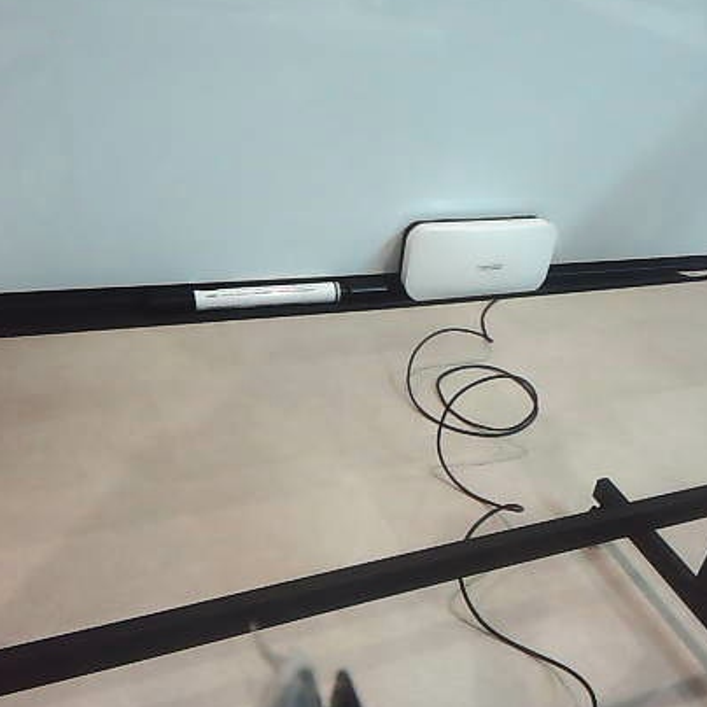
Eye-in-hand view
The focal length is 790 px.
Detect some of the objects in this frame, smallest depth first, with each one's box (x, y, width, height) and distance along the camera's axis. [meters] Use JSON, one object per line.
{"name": "white marker", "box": [192, 282, 149, 28], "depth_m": 0.586}
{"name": "white router", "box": [401, 217, 157, 84], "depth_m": 0.615}

